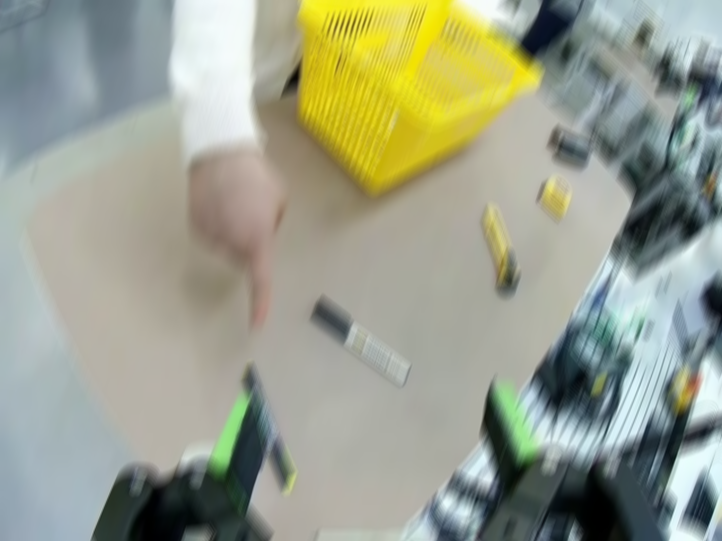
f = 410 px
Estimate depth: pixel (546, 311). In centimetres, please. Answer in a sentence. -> I'd estimate 60.5 cm.
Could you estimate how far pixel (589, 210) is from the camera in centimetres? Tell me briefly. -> 78.4 cm, roughly.
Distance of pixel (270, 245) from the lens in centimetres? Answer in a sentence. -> The depth is 36.6 cm.
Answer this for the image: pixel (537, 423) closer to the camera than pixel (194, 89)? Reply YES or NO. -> NO
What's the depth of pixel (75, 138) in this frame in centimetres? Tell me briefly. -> 141.3 cm from the camera.
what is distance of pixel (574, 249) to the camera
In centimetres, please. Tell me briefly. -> Roughly 70.2 cm from the viewpoint.
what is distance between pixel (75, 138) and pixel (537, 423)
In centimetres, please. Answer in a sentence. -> That's roughly 195.4 cm.
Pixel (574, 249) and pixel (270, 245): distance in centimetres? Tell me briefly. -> Estimated: 59.5 cm.
